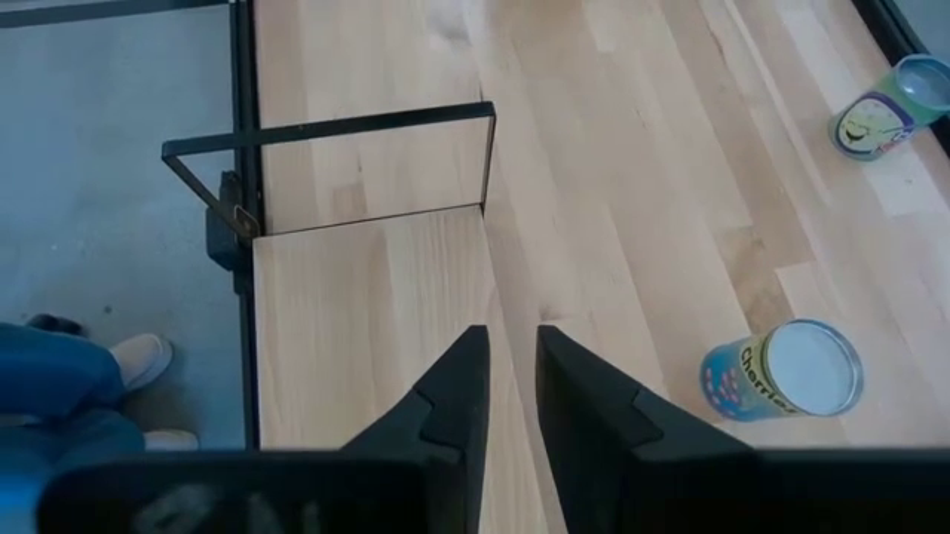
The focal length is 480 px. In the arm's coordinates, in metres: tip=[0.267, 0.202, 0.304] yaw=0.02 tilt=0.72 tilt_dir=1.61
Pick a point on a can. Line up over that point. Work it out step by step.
Can: at (787, 373)
Going straight down, the gripper lands at: (494, 416)
Offset right in the image: about 0.204 m
Offset up in the image: about 0.024 m
Image right, in the arm's axes = (cos(yaw), sin(yaw)) = (cos(0.02), sin(0.02)) = (1.000, 0.020)
Image up, in the arm's axes = (-sin(yaw), cos(yaw)) = (-0.020, 1.000)
Move = offset right * image right + offset up * image up = 0.204 * (1.000, 0.020) + 0.024 * (-0.020, 1.000) = (0.204, 0.028) m
Target = tip + move = (0.267, 0.202) + (0.204, 0.028) = (0.471, 0.230) m
Distance to move = sqrt(0.204^2 + 0.028^2) = 0.206 m
Lined up before the move (within 0.02 m)? 0.206 >= 0.02, so no
